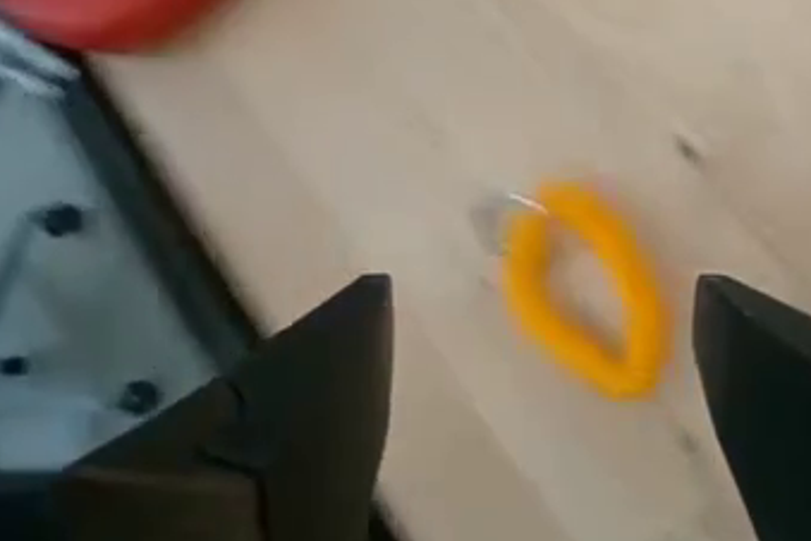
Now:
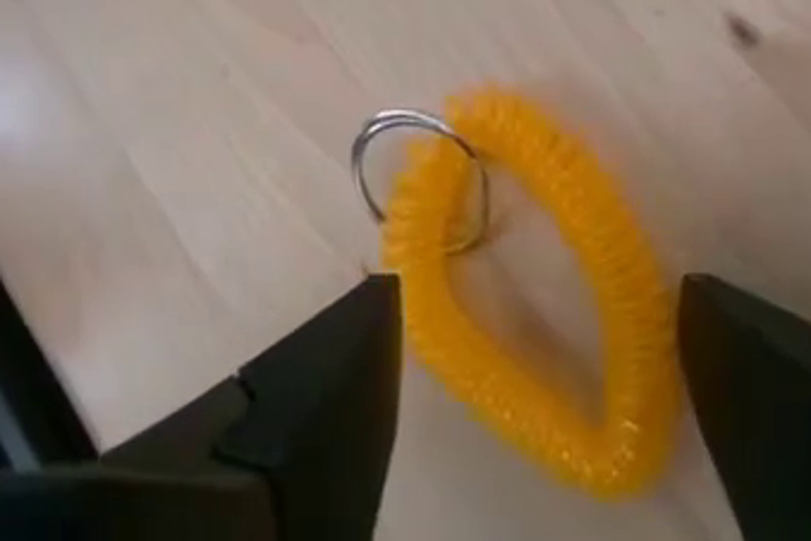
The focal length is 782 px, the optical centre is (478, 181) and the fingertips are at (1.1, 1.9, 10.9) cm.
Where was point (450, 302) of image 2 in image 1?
[538, 300]
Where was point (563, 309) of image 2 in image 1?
[602, 302]
